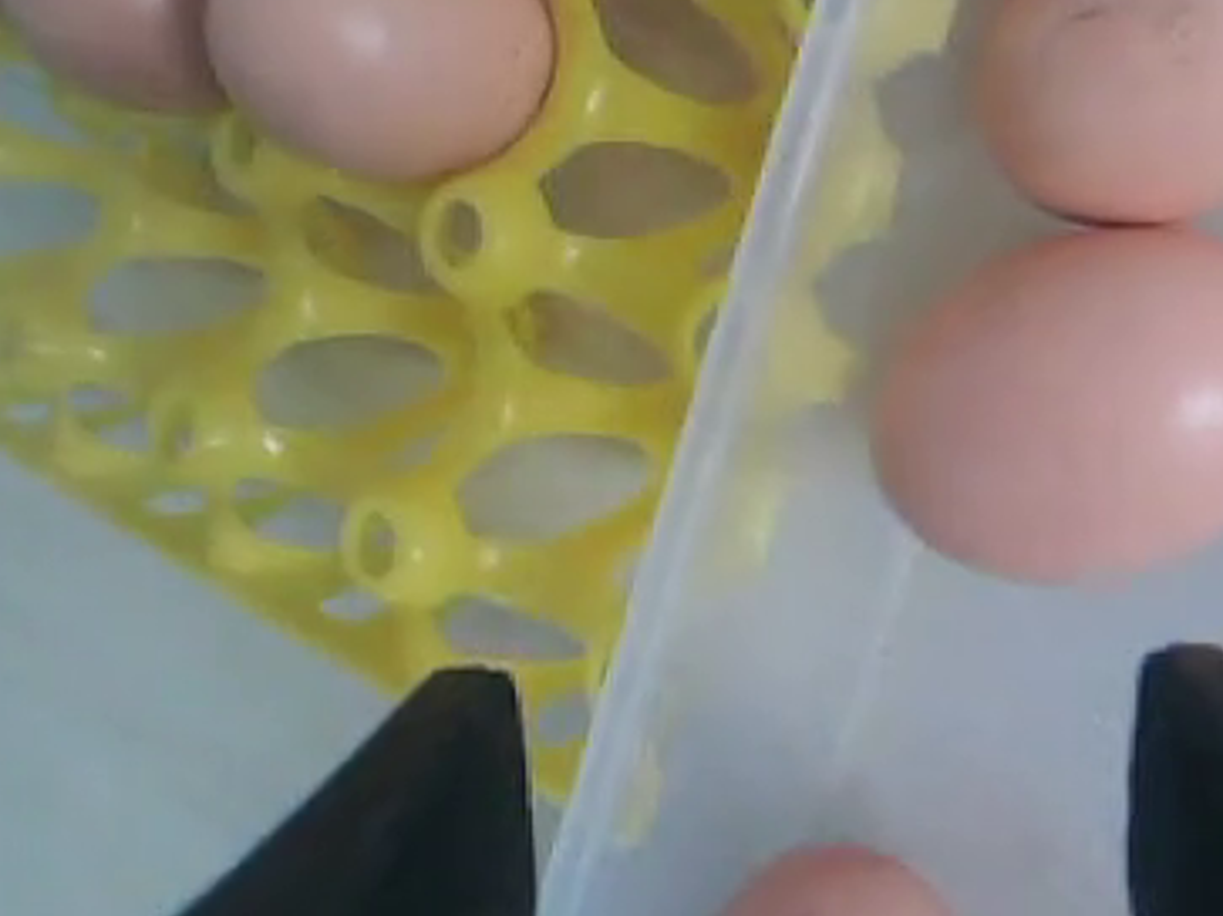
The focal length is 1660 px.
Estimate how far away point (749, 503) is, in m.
0.225
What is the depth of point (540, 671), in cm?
25.4
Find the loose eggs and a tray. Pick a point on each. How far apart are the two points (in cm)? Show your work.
Loose eggs: pixel (1096, 402), depth ≈ 19.2 cm
Tray: pixel (372, 419), depth ≈ 27.9 cm
Difference across the image ≈ 10.6 cm
Depth difference = 27.9 − 19.2 = 8.7 cm
Total distance = √(difference across the image² + depth difference²) = √(10.6² + 8.7²) = 13.7 cm
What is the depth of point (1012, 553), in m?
0.201
